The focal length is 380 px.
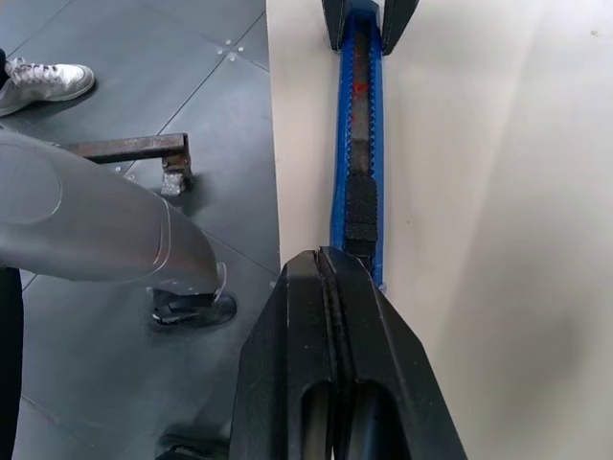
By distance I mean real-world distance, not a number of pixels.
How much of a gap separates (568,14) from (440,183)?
103 millimetres

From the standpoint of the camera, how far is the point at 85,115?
0.929 metres

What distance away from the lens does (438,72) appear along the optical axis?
0.472 feet

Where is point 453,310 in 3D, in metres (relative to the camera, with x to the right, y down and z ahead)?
(0.047, 0.025, 0.113)

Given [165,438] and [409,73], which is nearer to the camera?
[409,73]

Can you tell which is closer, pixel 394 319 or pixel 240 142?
pixel 394 319

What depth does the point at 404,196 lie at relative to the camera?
4.95 inches

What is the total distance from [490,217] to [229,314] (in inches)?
29.70

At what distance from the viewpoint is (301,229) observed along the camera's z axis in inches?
4.80

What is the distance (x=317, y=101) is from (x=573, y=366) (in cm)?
11.7

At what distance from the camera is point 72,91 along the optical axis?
0.899 metres

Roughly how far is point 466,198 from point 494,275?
2.7 cm

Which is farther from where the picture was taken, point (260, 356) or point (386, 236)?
point (386, 236)

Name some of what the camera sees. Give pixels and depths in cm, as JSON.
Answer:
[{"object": "black slider", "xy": [363, 214], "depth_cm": 11.4}]

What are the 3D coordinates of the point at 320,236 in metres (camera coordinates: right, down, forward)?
(0.008, 0.002, 0.121)

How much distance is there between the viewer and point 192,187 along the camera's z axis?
924 mm

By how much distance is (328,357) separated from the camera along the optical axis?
0.198 feet

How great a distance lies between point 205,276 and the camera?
462mm
